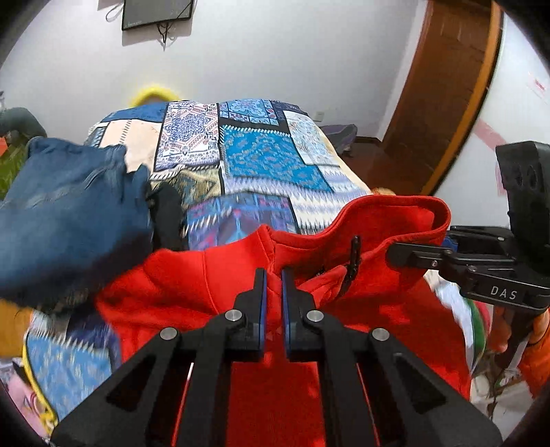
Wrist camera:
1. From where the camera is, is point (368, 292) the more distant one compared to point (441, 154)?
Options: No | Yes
No
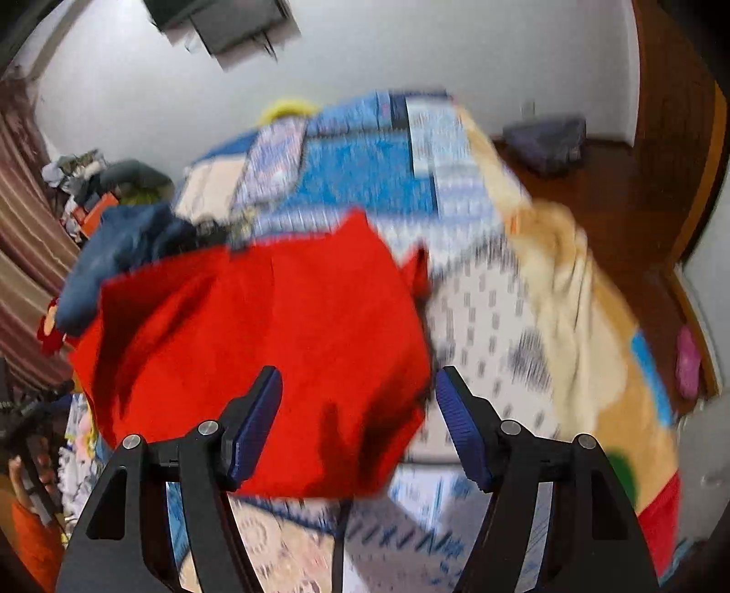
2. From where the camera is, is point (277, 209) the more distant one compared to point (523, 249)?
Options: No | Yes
Yes
